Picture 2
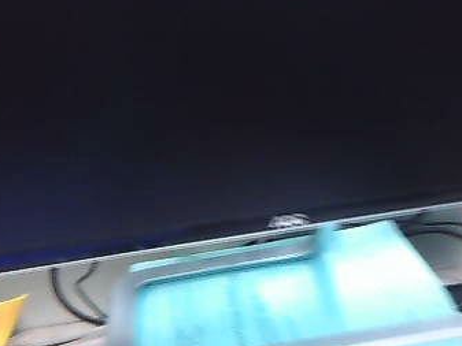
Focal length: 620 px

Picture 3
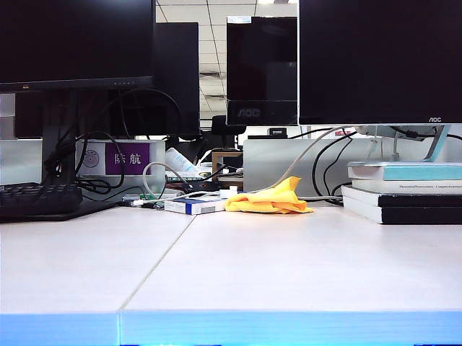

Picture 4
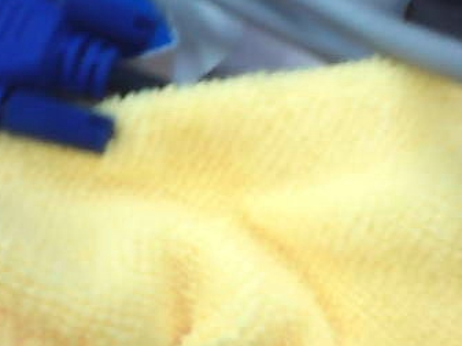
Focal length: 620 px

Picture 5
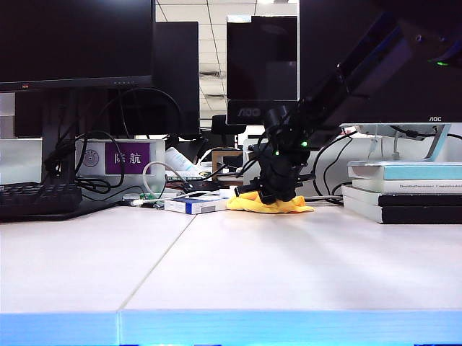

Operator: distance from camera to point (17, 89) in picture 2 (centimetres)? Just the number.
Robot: 39.8
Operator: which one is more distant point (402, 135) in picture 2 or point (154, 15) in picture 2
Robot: point (402, 135) in picture 2
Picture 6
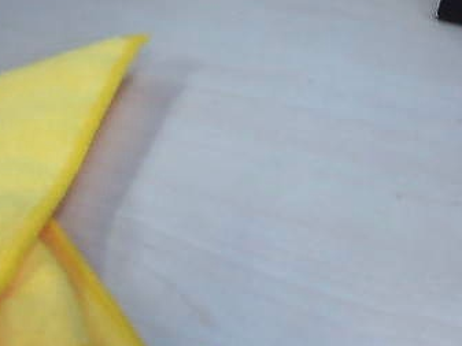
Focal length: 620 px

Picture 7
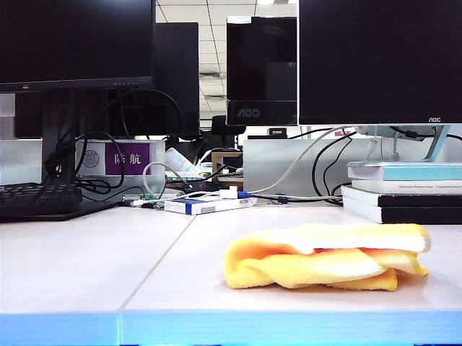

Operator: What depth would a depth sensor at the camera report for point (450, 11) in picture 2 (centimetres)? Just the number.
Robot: 42.1
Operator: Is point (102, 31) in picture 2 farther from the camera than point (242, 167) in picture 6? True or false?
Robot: true
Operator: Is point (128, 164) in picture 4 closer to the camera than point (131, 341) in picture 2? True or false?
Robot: true
